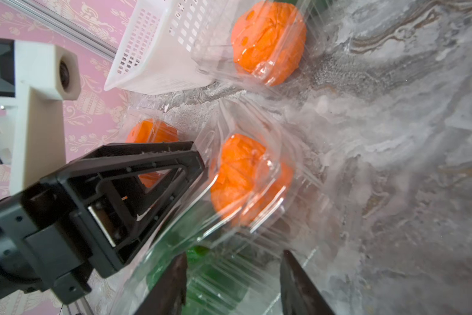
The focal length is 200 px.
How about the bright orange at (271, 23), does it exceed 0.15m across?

No.

